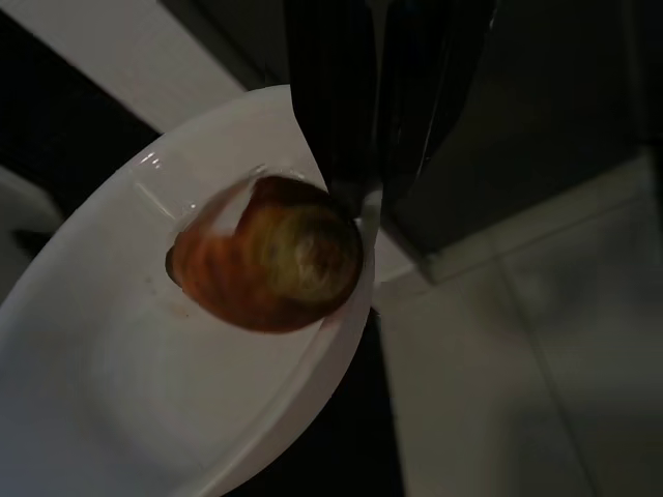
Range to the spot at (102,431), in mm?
Somewhere near 157 millimeters.
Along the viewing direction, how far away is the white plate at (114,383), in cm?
I'd say 17.3 centimeters.
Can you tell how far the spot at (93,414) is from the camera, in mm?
The camera is 162 millimeters from the spot at (93,414).
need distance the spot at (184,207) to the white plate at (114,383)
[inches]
Approximately 3.2 inches.
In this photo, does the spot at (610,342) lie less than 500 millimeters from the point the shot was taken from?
No
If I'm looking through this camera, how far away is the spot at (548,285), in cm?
Estimated at 88.9 centimeters.
